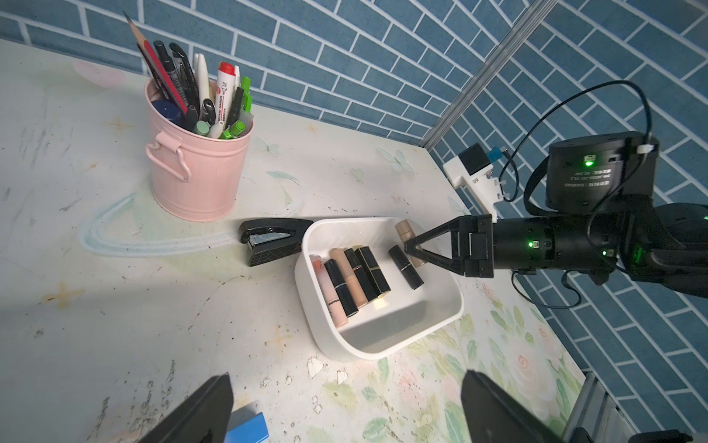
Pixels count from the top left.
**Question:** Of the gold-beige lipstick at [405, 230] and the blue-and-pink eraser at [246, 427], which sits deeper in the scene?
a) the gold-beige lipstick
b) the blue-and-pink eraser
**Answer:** a

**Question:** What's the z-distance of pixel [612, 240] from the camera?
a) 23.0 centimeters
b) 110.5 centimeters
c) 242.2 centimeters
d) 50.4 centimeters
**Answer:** a

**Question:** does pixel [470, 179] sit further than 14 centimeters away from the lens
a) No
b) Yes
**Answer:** b

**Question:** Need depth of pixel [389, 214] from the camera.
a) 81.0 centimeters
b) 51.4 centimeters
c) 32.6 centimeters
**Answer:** b

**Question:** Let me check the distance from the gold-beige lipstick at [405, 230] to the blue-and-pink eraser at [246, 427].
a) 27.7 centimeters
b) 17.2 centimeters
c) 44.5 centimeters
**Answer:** a

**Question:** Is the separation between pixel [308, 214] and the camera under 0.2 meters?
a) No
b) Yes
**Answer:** a

